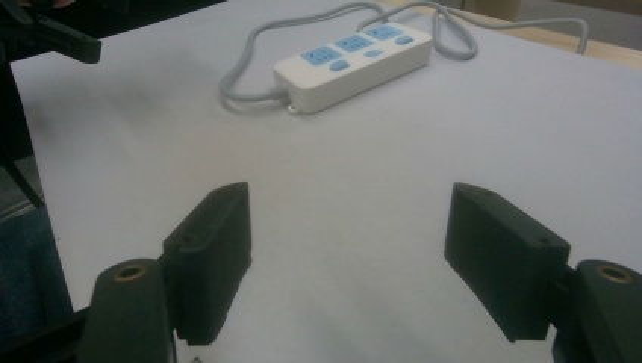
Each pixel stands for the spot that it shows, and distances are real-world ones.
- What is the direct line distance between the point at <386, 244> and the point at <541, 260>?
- About 144 millimetres apart.
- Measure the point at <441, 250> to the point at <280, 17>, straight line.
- approx 447 millimetres
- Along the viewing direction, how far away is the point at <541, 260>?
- Somewhere near 68 millimetres.
